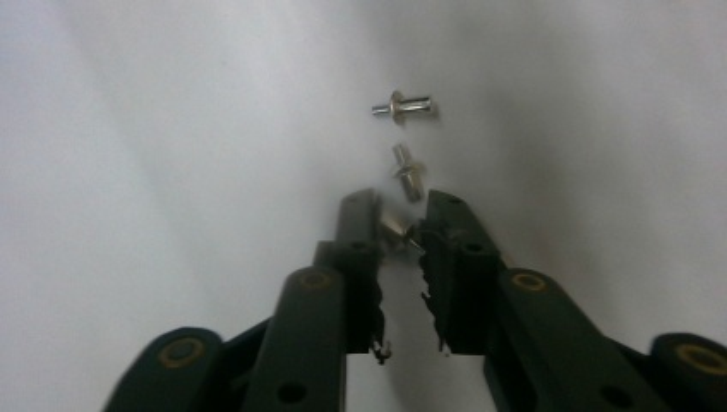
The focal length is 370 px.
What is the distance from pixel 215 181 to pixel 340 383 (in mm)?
80

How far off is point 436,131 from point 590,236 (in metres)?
0.057

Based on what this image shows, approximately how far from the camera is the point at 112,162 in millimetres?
109

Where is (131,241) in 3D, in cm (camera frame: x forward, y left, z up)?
(11.2, 7.0, -1.1)

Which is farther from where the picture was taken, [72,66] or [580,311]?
[72,66]

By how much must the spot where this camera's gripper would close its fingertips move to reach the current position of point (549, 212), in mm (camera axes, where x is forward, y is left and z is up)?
(0, -48, 5)

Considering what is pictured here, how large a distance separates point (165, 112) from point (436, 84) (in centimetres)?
7.9

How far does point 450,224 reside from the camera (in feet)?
0.264

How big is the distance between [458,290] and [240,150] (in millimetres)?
74

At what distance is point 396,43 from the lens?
10.7cm

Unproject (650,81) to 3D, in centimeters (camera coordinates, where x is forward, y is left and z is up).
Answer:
(10.9, -8.5, 3.6)

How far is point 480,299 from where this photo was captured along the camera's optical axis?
73mm

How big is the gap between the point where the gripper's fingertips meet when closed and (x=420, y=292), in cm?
2.2

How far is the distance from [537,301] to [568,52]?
0.266 feet

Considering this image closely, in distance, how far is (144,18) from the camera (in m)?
0.105

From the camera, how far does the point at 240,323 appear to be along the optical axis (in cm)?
11.5

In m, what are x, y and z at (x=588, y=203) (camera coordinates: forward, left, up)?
(0.112, -0.068, 0.001)

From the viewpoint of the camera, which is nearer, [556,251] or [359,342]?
[359,342]

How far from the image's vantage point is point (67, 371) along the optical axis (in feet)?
0.379

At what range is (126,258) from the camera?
11.2 centimetres

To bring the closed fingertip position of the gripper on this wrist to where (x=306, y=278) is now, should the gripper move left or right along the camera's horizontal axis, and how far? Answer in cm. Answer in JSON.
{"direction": "left", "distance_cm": 1.9}

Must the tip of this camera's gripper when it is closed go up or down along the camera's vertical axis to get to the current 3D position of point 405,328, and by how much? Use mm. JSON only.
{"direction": "down", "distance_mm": 32}

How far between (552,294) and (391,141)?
0.062m

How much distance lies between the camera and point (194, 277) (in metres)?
0.113
